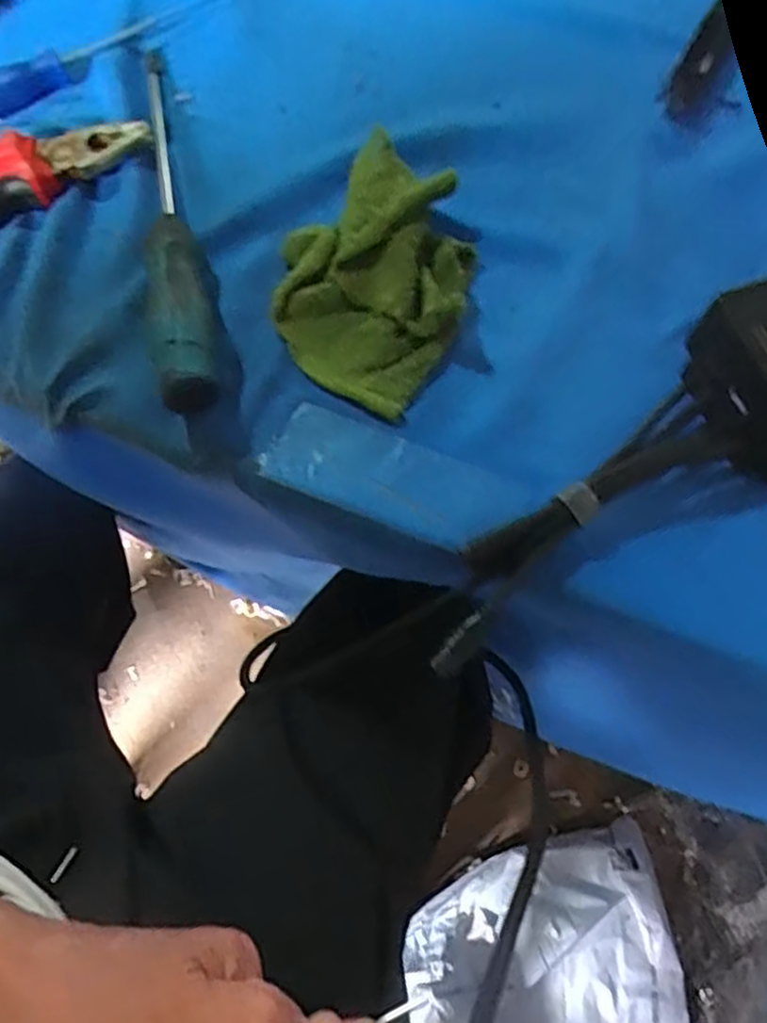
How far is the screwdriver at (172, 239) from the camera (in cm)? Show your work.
Opposite edges: (158, 55), (176, 412)
Physical size parallel to the image plane ≈ 17.8 cm
Size in the image = sqrt((176 - 158)^2 + (412 - 55)^2) = 357 px
Focal length ≈ 730 px
Distance from the camera = focal length * physical size / size in the image = 730 * 17.8 / 357 = 36.4 cm
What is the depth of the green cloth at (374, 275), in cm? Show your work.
Opposite edges: (452, 169), (323, 390)
Physical size parallel to the image plane ≈ 12.3 cm
Size in the image = sqrt((452 - 323)^2 + (390 - 169)^2) = 256 px
Distance from the camera = focal length * physical size / size in the image = 730 * 12.3 / 256 = 35.1 cm
